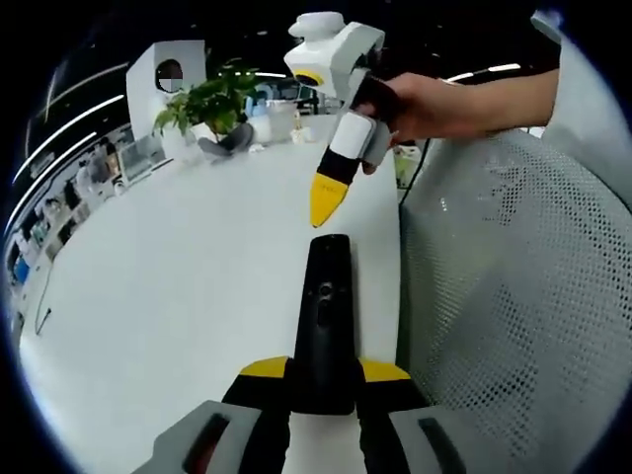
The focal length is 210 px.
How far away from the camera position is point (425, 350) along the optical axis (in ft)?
0.429

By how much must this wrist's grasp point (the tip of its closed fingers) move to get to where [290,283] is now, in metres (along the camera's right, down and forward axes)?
(-0.028, -0.025, 0.048)

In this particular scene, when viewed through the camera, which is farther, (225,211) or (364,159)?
(225,211)

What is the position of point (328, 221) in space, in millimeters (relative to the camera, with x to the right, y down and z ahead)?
(2, -36, 236)

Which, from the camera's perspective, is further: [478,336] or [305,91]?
[305,91]

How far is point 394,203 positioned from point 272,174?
9.07 inches

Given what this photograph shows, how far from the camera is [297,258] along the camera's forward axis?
0.194 meters

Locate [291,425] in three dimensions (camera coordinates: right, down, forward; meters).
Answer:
(-0.021, 0.101, 0.091)

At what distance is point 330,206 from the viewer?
0.502 ft

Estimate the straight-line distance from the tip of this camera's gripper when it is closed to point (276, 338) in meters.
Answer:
0.036

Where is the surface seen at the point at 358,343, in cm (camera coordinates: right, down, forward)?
(2.2, 6.1, 13.2)

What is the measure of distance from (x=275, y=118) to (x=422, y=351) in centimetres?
62.8

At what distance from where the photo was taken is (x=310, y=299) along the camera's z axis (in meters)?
0.139

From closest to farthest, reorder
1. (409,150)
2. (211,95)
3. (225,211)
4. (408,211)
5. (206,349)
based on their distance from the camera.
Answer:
(206,349) < (408,211) < (225,211) < (211,95) < (409,150)

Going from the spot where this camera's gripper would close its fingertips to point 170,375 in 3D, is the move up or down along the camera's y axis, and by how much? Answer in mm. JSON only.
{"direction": "down", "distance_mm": 43}

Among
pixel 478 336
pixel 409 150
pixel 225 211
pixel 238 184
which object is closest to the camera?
pixel 478 336

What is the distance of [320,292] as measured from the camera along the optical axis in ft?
0.456

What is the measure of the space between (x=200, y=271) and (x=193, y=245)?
0.181 ft

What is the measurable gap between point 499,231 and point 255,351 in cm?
18.8

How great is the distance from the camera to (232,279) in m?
0.177

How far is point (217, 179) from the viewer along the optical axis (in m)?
0.376

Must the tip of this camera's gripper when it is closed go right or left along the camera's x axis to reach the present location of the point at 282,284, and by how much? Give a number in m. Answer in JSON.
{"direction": "left", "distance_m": 0.034}

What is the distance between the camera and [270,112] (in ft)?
1.585

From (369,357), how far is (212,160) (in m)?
0.631

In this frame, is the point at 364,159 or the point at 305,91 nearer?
the point at 364,159

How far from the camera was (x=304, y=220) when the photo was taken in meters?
0.240

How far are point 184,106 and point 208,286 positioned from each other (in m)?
0.616
